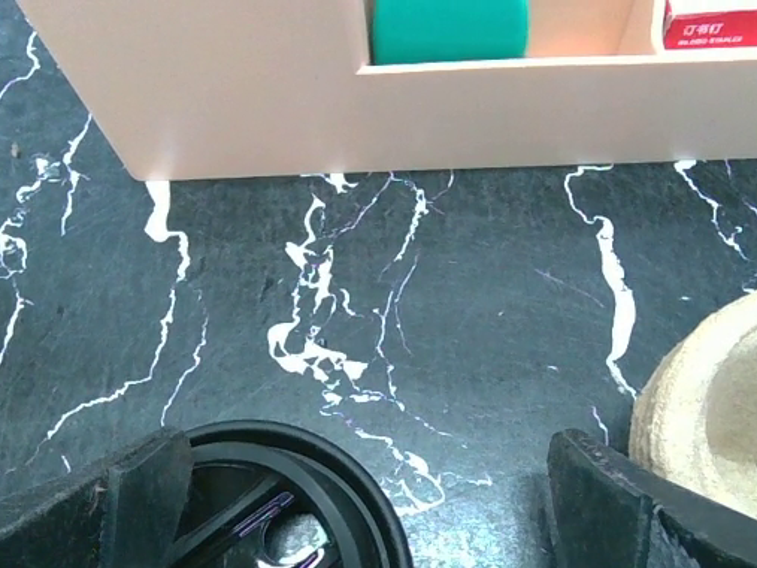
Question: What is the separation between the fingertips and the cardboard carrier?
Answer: approximately 10.6 cm

